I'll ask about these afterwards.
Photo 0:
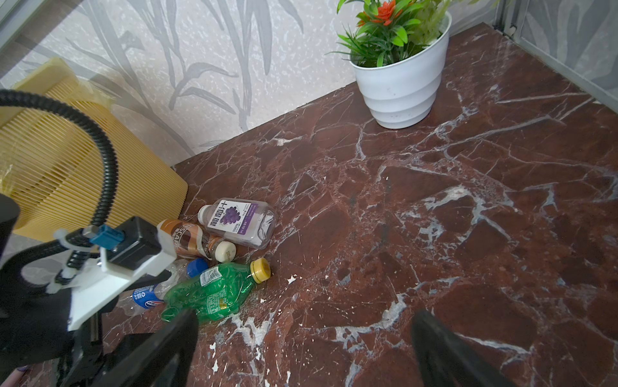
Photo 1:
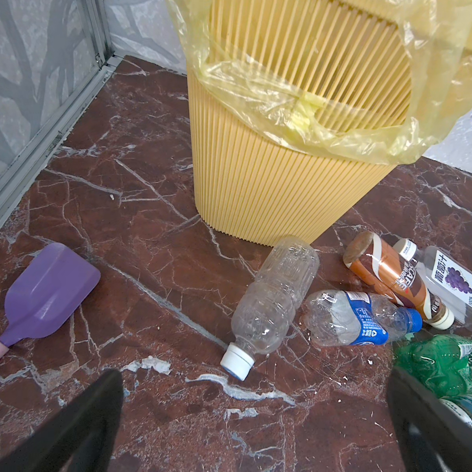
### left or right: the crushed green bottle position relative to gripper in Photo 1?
right

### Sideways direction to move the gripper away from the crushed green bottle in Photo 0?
right

